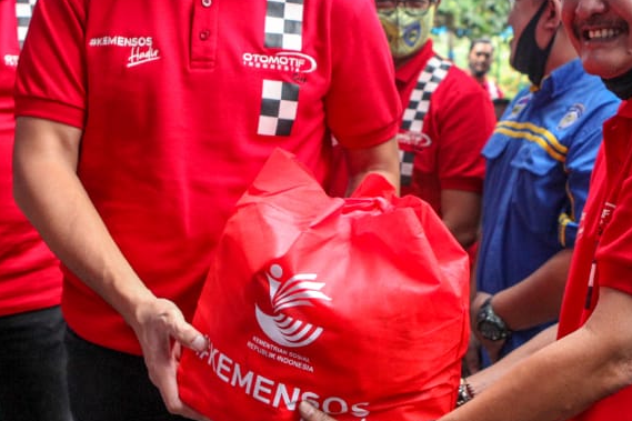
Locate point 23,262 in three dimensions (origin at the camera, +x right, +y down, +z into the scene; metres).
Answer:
(-0.75, 0.13, 2.55)

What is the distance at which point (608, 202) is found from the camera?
1440mm

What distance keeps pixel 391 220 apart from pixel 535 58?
4.33 ft

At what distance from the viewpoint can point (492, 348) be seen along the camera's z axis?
254 cm

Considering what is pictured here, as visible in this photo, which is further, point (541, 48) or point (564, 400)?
point (541, 48)

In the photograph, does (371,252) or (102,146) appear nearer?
(371,252)

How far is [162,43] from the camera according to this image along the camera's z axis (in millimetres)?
1731

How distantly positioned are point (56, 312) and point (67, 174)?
3.01ft

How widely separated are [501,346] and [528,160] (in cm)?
54

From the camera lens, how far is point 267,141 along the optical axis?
1761 millimetres

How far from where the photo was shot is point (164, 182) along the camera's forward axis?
5.71 feet

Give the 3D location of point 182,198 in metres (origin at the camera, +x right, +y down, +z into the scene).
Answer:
(-0.24, -0.03, 1.73)

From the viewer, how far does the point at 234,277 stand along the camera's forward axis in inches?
58.7

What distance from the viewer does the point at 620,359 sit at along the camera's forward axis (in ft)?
4.12

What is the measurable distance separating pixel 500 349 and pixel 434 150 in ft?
2.31

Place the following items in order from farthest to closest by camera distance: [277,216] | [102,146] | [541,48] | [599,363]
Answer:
[541,48] → [102,146] → [277,216] → [599,363]

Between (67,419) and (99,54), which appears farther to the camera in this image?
(67,419)

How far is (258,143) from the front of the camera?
1.75m

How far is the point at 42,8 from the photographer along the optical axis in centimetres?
179

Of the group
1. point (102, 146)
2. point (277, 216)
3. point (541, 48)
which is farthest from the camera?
point (541, 48)

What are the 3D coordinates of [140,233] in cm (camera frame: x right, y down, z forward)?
(-32, 4, 177)

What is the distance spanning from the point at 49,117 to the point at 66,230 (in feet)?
0.70

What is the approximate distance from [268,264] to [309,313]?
4.1 inches
